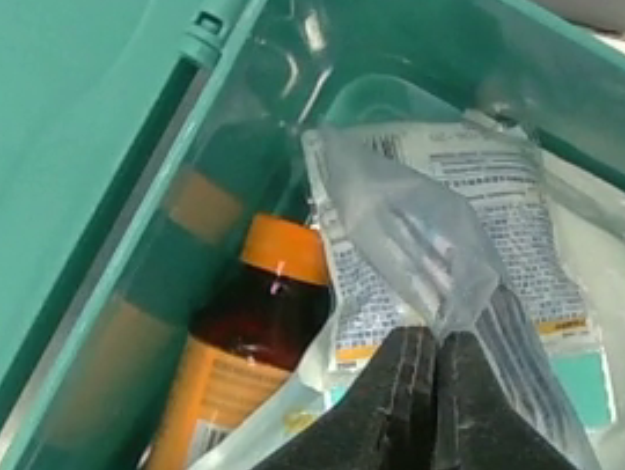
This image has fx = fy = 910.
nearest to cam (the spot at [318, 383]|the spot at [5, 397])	the spot at [5, 397]
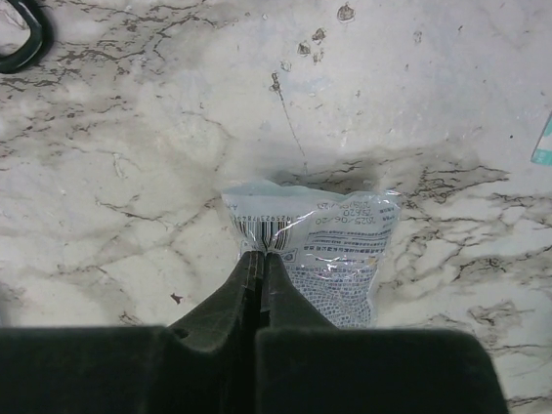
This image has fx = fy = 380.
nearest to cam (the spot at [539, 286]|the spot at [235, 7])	the spot at [235, 7]
